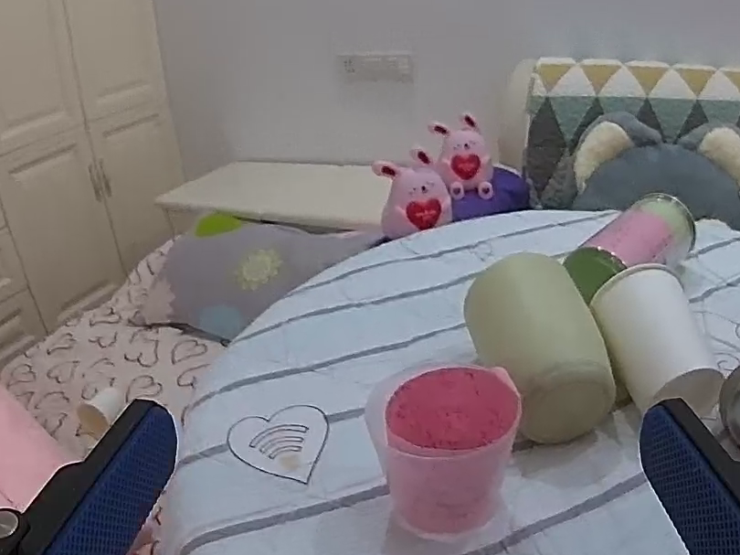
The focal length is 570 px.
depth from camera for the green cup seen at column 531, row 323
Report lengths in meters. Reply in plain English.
The green cup seen at column 531, row 323 lies at roughly 0.314 m from the camera.
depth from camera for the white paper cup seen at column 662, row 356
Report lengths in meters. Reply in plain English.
The white paper cup seen at column 662, row 356 lies at roughly 0.290 m from the camera.
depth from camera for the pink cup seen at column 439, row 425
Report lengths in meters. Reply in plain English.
The pink cup seen at column 439, row 425 lies at roughly 0.247 m from the camera.
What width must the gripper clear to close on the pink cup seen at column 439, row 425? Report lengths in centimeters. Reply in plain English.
The real-world width of the pink cup seen at column 439, row 425 is close to 6.2 cm.
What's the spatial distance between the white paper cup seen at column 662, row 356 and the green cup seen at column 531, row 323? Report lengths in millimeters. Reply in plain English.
From the white paper cup seen at column 662, row 356 to the green cup seen at column 531, row 323 it is 79 mm.
